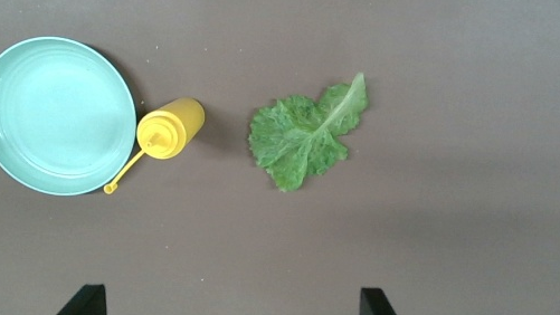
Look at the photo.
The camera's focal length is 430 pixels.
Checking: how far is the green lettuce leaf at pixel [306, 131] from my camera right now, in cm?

Roughly 53.4 centimeters from the viewpoint.

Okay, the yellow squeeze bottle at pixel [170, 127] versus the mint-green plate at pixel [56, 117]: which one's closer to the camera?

The yellow squeeze bottle is nearer.

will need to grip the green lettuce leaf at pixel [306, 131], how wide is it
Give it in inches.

roughly 5.4 inches

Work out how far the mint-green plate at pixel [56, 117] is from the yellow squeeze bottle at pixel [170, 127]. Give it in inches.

That's roughly 9.2 inches.

